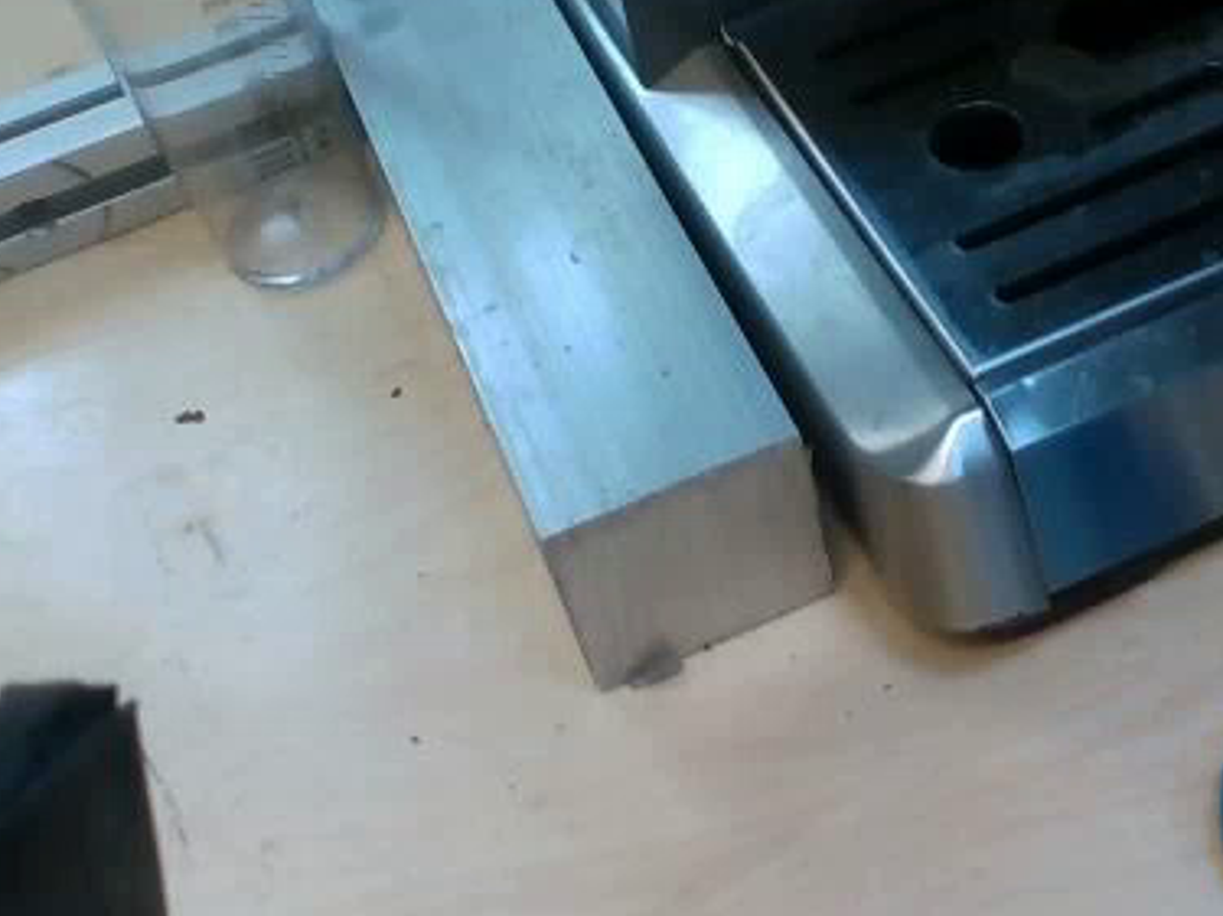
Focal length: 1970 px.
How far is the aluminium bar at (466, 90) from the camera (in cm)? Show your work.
True size ~ 4.9 cm
Opposite edges: (371, 132), (577, 43)
Apparent size = sqrt((577 - 371)**2 + (132 - 43)**2) = 224 px
Distance = focal length * true size / apparent size = 1970 * 4.9 / 224 = 43.1 cm
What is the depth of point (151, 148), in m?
0.484
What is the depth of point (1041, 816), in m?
0.352
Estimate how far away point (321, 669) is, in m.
0.400
